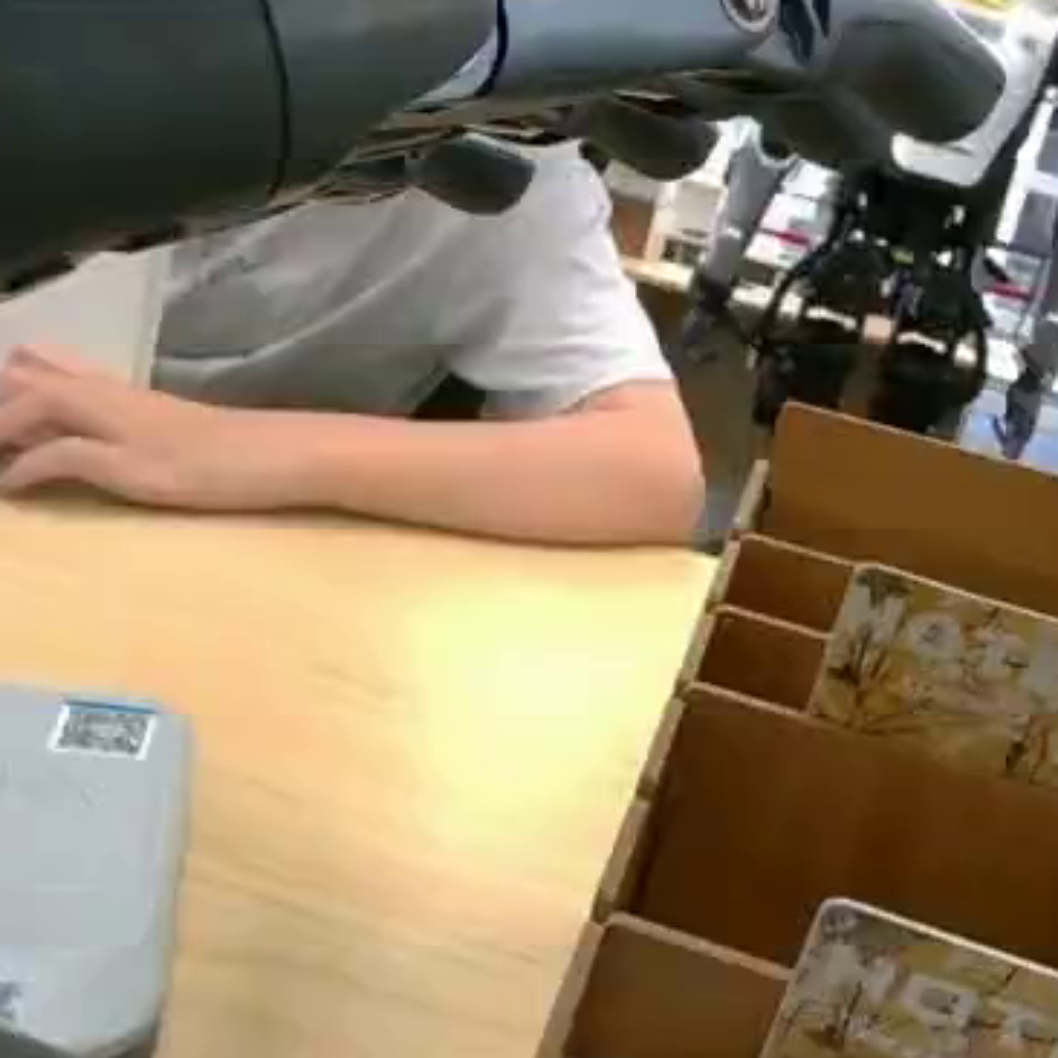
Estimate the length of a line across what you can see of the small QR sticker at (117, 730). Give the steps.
Actual size ≈ 2.0 cm
Endpoints: (58, 723), (150, 734)
Size in the image = √((150 - 58)² + (734 - 723)²) = 93 px
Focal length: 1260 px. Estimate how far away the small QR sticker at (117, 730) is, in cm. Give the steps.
Depth = focal length · actual size / size in the image = 1260 · 2.0 / 93 = 27.1 cm
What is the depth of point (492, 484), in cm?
53.4
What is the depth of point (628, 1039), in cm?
18.7
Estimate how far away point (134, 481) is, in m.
0.477
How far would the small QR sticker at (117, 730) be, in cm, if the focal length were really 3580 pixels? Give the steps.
Depth = focal length · actual size / size in the image = 3580 · 2.0 / 93 = 77.0 cm
